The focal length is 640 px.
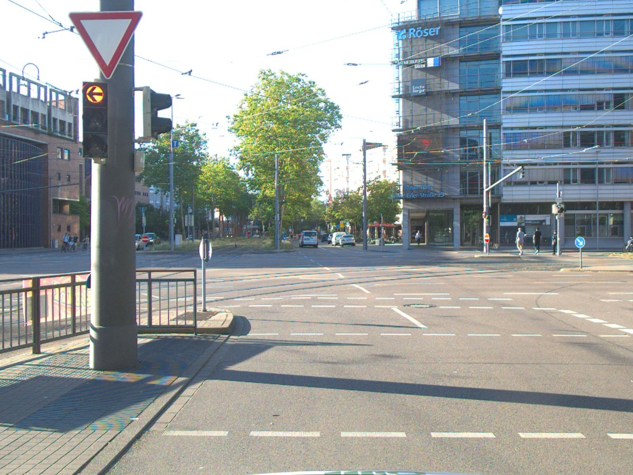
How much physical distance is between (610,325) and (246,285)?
11738 millimetres

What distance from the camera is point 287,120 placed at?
66867 mm

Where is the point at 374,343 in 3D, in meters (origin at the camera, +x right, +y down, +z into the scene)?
(0.84, 1.45, 9.19)

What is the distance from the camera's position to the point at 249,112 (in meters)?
66.8

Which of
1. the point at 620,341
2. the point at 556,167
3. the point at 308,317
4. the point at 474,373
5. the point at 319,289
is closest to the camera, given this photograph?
the point at 474,373

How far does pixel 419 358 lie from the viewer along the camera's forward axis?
8.05 m

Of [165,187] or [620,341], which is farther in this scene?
[165,187]

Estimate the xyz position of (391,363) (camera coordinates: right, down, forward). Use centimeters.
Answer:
(91, 147, 780)

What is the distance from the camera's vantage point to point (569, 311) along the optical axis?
1322cm

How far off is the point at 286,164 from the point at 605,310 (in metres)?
55.8

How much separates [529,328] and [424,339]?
2.31 metres

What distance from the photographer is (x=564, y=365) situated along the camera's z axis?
24.8 ft

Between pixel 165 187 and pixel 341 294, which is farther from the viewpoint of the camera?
pixel 165 187

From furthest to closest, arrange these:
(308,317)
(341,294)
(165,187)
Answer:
1. (165,187)
2. (341,294)
3. (308,317)

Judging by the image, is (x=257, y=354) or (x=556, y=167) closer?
(x=257, y=354)

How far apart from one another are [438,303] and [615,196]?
50.4 m

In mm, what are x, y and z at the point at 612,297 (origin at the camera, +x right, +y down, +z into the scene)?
(7424, 1442, 15751)

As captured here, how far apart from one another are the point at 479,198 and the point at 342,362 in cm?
5666

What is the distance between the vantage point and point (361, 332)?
10158 mm

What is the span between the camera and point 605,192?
5818cm

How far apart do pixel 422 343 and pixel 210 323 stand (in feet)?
11.5

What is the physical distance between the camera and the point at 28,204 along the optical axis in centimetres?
7521

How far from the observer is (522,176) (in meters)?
59.6
